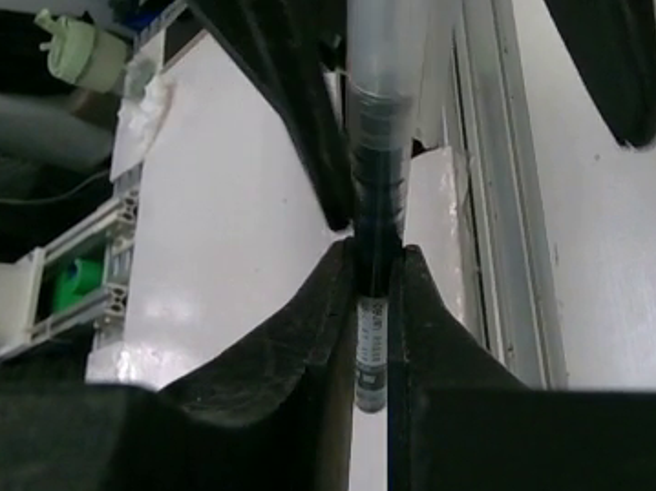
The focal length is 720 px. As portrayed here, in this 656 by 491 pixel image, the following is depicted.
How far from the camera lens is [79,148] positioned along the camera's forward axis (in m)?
3.021

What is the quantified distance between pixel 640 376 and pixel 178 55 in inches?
29.43

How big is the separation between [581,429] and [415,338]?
61 millimetres

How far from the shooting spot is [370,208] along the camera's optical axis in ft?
0.408

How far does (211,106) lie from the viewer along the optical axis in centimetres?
85.6

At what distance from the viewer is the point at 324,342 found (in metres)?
0.094

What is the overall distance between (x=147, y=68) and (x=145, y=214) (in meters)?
0.225

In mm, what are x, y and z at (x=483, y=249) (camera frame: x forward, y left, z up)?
(498, -109, -3)

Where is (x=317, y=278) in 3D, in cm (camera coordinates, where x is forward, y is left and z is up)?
(12.3, 0.2, -0.5)

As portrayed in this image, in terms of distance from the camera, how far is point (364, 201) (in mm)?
124

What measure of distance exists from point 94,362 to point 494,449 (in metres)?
0.944

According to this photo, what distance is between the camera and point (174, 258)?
0.831 metres

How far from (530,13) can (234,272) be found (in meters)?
0.381

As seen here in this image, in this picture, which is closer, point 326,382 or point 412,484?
point 412,484

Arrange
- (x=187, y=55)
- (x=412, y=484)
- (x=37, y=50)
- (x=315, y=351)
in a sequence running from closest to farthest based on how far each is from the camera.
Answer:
(x=412, y=484) < (x=315, y=351) < (x=187, y=55) < (x=37, y=50)

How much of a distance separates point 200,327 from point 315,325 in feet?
2.191

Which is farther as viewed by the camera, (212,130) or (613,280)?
(212,130)

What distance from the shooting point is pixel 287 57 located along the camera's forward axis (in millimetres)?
110

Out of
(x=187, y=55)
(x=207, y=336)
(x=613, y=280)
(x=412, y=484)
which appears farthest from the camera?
(x=187, y=55)

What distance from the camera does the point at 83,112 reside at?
9.499 feet

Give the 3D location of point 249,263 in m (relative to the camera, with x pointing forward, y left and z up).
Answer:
(0.712, 0.075, -0.016)

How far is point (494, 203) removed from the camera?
0.499 meters

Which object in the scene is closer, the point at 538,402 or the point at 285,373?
the point at 538,402
